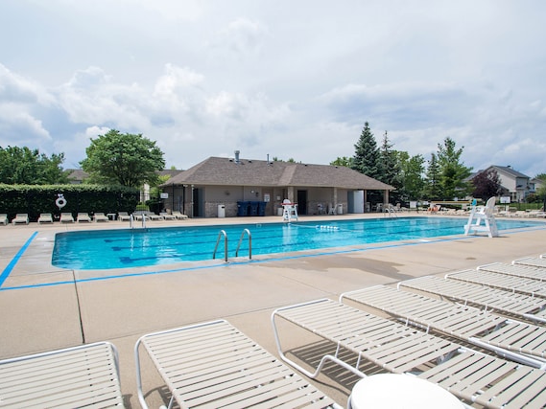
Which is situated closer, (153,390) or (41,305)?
(153,390)

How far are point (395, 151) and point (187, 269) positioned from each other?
127 feet

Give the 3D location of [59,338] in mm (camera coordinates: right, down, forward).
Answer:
(-2332, 1471, 3595)

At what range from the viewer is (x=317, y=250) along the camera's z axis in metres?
9.51

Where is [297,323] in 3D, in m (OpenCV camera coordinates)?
(0.24, 1.13, 3.10)

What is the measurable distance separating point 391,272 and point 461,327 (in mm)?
3921

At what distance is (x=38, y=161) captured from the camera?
32.4m

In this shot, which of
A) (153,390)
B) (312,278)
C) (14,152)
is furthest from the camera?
(14,152)

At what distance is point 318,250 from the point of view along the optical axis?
9525 millimetres

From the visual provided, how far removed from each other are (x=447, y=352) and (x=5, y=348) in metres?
4.18

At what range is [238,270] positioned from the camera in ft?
22.7

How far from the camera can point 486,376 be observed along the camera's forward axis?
212 centimetres

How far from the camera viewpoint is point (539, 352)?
8.16 ft

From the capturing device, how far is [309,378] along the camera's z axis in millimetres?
2797

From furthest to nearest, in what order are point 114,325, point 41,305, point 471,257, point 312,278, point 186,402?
point 471,257
point 312,278
point 41,305
point 114,325
point 186,402

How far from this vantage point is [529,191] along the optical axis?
186 ft

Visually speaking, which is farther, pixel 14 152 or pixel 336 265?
pixel 14 152

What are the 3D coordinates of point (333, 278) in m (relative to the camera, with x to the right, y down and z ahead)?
(1.17, 1.43, 6.32)

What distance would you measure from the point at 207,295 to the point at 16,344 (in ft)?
7.86

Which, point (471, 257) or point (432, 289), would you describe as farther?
point (471, 257)

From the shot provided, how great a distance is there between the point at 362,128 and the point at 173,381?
37.9m

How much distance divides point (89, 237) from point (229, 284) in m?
12.3

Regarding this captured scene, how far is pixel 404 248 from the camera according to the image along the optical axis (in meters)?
9.97
